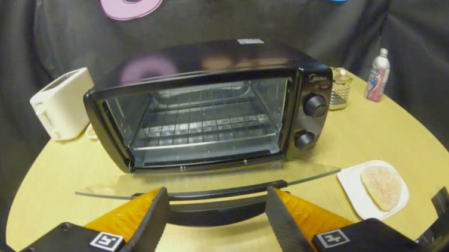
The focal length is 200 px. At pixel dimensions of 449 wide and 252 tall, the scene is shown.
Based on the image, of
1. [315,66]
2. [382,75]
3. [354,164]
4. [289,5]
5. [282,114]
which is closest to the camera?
[315,66]

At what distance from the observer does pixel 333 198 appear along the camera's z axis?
258 millimetres

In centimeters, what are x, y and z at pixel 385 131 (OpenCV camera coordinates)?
(41.6, 2.2, 37.5)

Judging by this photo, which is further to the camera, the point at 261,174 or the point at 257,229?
the point at 261,174

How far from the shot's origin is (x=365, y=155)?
32.3cm

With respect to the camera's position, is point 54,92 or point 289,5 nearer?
point 54,92

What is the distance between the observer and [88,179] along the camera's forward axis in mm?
310

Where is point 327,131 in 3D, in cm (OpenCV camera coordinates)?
(23.5, 1.6, 40.0)

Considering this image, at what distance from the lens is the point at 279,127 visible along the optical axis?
0.29 m

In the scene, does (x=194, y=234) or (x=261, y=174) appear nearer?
(x=194, y=234)

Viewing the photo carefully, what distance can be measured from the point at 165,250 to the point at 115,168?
21.6 cm

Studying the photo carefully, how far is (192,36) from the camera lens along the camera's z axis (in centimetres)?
61.3

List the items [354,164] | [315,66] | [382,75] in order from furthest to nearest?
[382,75] → [354,164] → [315,66]

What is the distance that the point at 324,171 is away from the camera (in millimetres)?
308

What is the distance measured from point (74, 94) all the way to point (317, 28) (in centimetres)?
87.1

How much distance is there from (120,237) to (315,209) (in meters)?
0.11

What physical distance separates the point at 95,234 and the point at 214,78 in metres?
0.20

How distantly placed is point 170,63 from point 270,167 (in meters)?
0.26

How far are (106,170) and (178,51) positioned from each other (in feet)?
0.98

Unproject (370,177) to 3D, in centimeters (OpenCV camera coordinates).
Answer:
(26.5, 11.1, 27.0)

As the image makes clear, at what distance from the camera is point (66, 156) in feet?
1.20

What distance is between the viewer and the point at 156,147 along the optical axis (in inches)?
12.11

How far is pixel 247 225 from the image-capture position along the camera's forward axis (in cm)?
24.0
